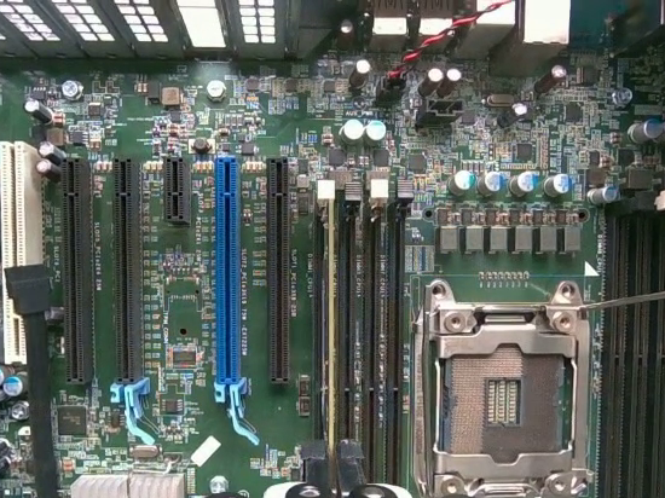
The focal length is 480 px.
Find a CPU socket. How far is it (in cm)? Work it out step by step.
Pixel: (501, 369)
Opposite edges: (414, 396), (588, 399)
Size in the image = sqrt((588 - 414)^2 + (399 - 396)^2) = 174 px
True size: about 7.6 cm
Depth = focal length * true size / size in the image = 480 * 7.6 / 174 = 21.0 cm
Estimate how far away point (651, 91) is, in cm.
20.1
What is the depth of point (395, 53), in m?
0.195
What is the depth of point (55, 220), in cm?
19.5
